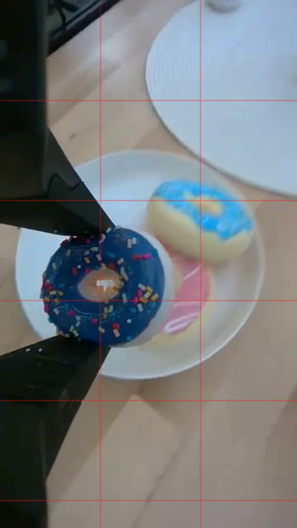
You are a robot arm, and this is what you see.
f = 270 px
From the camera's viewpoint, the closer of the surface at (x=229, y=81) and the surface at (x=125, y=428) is the surface at (x=125, y=428).
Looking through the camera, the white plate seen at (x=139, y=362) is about 18.0 centimeters away.
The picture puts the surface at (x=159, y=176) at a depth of 25.6 centimeters.
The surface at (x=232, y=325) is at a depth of 19.1 centimeters.
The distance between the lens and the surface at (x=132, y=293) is 8.3 centimeters.
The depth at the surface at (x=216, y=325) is 19.3 centimeters.
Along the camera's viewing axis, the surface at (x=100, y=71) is 33.2 centimeters out.
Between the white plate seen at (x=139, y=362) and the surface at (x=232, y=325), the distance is 7.1 centimeters.
